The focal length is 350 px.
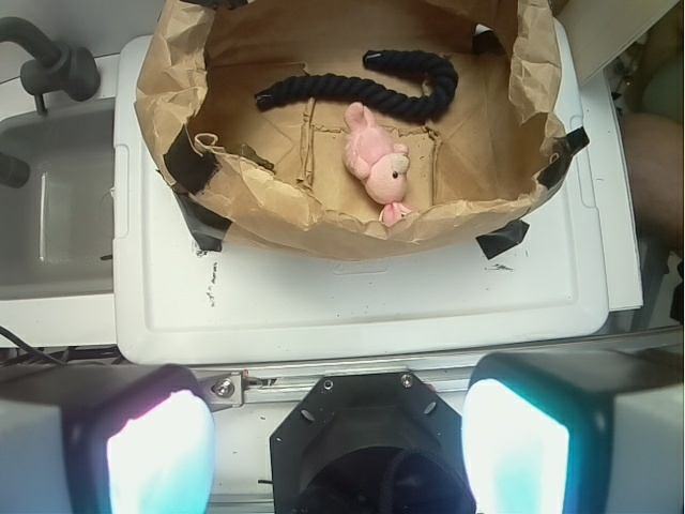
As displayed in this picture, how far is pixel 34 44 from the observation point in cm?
25.6

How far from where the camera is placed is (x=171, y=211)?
298mm

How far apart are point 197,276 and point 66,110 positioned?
0.219m

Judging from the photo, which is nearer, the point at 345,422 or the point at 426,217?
the point at 426,217

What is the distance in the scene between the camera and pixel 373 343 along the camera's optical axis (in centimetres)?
28.4

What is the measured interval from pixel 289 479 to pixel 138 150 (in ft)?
0.975

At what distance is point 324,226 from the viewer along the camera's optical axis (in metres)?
0.163

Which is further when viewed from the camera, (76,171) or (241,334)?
(76,171)

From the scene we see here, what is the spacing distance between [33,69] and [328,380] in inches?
14.45

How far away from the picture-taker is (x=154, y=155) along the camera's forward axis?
192 mm

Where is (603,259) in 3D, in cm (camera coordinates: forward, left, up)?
(28.6, -23.7, 0.2)

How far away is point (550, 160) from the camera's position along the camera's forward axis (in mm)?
166

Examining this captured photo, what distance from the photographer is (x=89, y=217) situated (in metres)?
0.369

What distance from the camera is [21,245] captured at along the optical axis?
35.6 centimetres

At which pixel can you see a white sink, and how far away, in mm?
[54,214], 371 mm

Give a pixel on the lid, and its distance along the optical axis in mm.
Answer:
(353, 300), 288 mm

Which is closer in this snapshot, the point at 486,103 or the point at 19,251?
the point at 486,103

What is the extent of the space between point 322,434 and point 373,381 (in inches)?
2.08

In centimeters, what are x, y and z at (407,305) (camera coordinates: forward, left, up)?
(28.7, -6.6, -3.5)
